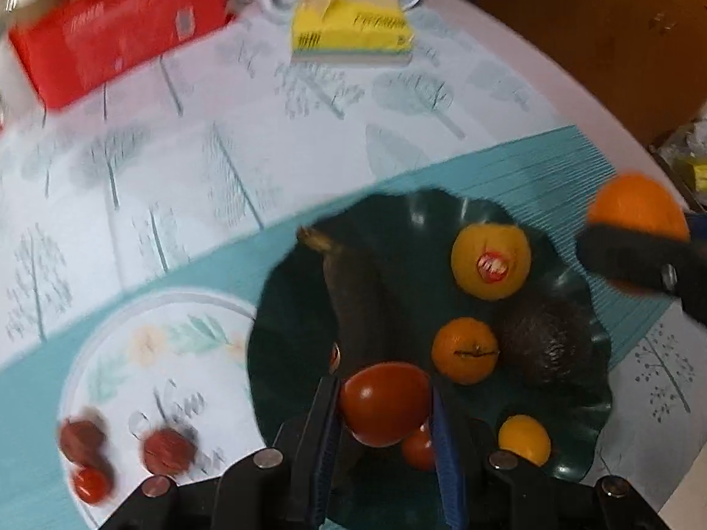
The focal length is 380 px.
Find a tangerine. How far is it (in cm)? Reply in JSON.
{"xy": [463, 349], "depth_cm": 20.1}
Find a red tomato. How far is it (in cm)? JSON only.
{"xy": [386, 410], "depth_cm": 10.3}
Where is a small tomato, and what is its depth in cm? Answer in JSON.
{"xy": [419, 448], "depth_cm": 18.6}
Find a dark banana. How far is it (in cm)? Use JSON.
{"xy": [351, 308], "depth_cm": 21.1}
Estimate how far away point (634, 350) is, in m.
0.260
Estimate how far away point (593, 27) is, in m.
1.181
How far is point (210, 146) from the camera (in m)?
0.293
